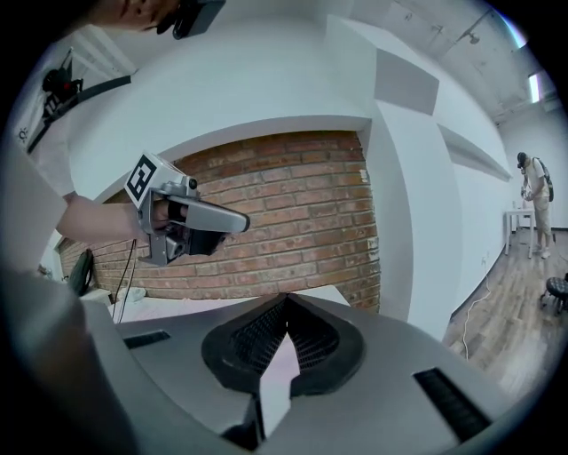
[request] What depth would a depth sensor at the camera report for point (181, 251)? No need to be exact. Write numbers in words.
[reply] seventeen centimetres
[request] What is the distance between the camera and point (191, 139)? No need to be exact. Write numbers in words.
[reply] thirty-nine centimetres
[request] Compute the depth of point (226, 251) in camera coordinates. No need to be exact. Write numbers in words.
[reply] fifty-three centimetres
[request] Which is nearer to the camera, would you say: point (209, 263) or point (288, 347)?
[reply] point (288, 347)
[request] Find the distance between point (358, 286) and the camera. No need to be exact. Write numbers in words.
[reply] fifty-four centimetres
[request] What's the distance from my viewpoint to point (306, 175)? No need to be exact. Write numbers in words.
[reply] fifty-three centimetres
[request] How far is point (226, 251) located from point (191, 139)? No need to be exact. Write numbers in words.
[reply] forty-seven centimetres
